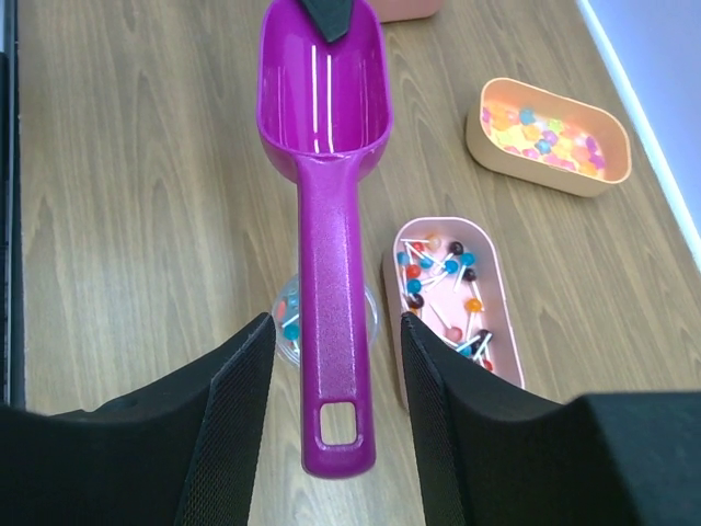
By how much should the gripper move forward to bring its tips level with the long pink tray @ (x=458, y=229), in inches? 8.4 in
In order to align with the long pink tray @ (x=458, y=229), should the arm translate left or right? Right
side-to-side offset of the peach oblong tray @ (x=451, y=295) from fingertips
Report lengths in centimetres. Right: 10.4 cm
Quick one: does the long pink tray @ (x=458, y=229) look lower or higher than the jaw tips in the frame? Higher
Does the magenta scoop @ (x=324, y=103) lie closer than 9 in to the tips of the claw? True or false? True
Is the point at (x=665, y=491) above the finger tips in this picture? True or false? False
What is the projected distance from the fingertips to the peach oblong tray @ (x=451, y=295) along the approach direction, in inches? 6.6 in
